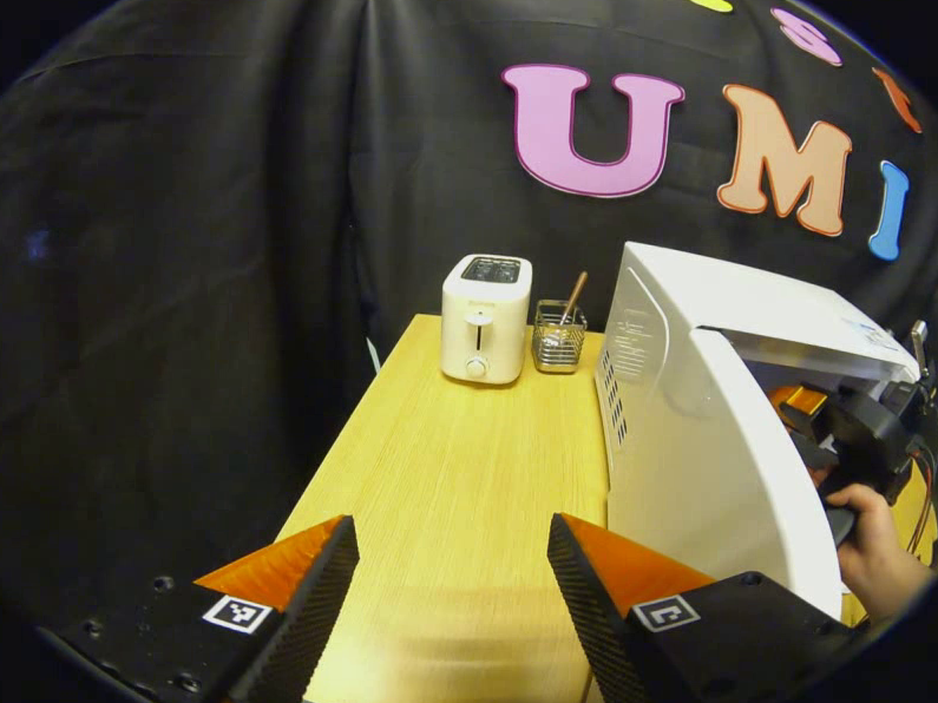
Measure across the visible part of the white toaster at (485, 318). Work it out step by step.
Actual span ≈ 11.8 cm
Endpoints: (441, 314), (526, 322)
Span in pixels = √((526 - 441)² + (322 - 314)²) = 85 px
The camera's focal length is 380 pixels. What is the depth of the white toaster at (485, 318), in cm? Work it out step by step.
Depth = focal length · actual span / span in pixels = 380 · 11.8 / 85 = 52.8 cm
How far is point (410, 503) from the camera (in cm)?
36.3
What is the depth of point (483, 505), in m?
0.366
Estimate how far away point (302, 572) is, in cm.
8.9
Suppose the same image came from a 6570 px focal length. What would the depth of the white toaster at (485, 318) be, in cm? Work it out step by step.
Depth = focal length · actual span / span in pixels = 6570 · 11.8 / 85 = 912.1 cm
